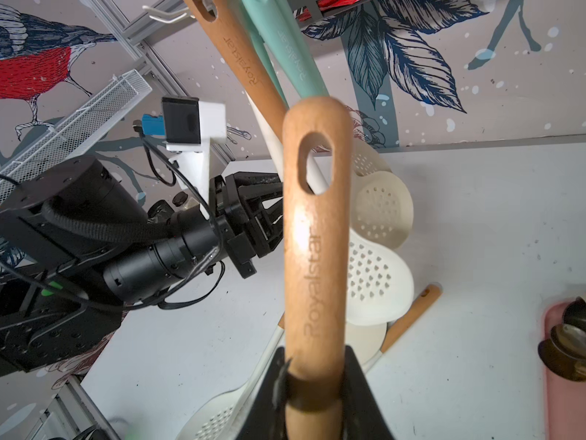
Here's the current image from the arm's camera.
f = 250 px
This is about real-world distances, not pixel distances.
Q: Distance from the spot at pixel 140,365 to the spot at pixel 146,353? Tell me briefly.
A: Around 23 millimeters, point to point.
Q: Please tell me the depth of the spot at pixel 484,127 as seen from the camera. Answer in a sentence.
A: It's 488 millimeters away.
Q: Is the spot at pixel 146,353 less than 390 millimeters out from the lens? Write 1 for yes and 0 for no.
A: 0
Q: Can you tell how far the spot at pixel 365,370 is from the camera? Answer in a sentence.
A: That's 359 millimeters.
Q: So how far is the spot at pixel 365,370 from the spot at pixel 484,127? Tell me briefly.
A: Straight line: 504 millimeters.
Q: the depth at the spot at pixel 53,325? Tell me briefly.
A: Roughly 210 millimeters from the viewpoint.
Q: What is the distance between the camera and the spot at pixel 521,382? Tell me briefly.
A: About 277 millimeters from the camera.
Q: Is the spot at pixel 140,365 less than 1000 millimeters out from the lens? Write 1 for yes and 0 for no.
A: 1
